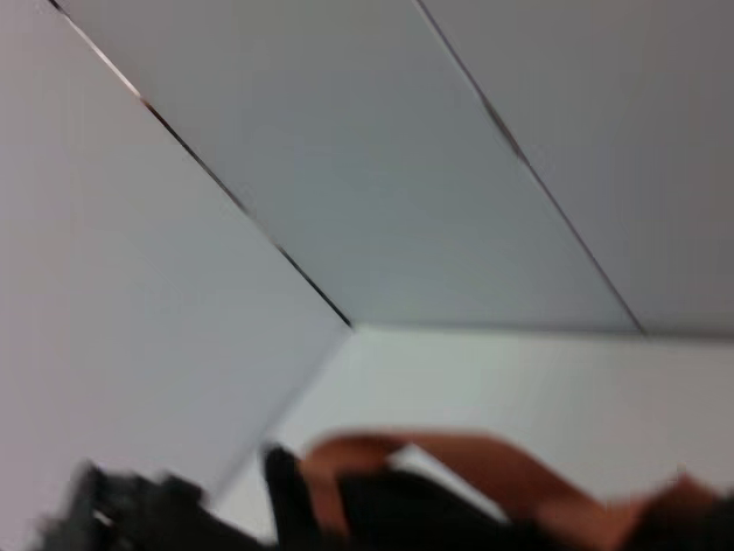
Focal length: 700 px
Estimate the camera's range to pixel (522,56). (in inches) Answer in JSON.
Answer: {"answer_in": 15.2}
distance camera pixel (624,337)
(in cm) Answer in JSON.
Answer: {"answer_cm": 54.7}
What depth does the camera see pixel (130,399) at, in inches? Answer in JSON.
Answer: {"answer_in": 29.3}
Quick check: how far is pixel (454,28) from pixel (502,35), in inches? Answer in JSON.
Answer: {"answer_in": 1.2}
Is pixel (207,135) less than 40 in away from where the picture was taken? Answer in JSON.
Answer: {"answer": true}
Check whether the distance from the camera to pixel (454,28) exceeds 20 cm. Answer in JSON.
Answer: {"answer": true}
